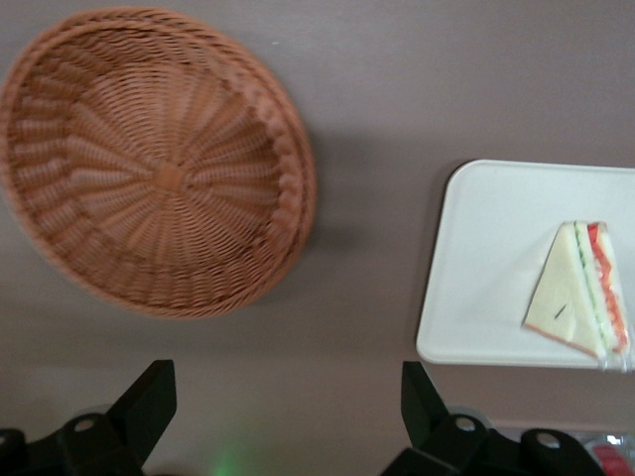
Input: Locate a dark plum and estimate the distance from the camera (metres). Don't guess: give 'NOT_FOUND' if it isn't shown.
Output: NOT_FOUND
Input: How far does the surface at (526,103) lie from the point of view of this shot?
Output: Maybe 0.384 metres.
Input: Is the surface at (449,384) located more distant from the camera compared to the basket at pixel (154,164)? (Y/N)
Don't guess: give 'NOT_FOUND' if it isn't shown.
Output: Y
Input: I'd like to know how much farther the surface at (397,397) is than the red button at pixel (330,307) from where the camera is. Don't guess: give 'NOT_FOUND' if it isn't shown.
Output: NOT_FOUND
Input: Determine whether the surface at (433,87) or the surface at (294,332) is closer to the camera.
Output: I'd say the surface at (433,87).
